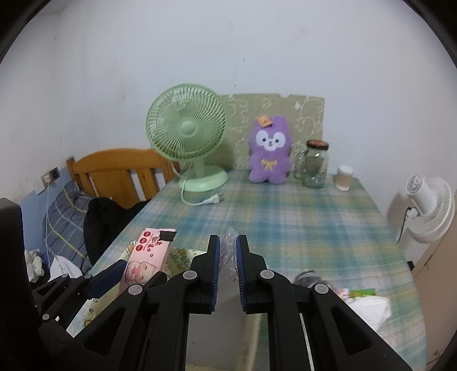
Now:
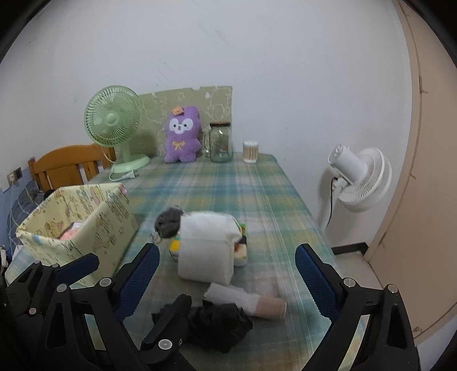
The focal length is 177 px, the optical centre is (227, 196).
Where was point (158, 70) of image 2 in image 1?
[236, 68]
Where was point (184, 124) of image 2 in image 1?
[276, 140]
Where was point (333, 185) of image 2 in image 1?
[406, 215]
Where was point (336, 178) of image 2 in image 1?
[410, 208]
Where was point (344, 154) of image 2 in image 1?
[422, 187]
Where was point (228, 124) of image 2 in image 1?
[327, 147]
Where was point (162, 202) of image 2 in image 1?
[275, 250]
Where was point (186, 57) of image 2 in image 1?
[270, 56]
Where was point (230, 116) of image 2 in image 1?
[321, 132]
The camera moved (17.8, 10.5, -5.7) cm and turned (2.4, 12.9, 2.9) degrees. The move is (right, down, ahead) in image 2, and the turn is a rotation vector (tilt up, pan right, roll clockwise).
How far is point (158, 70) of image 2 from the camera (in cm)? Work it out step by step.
In image 1: (236, 68)
Lens distortion: too large to triangulate
Depth ≈ 53.9 cm
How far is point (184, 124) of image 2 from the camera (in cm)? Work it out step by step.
In image 1: (276, 140)
Lens distortion: too large to triangulate
Depth ≈ 59.1 cm
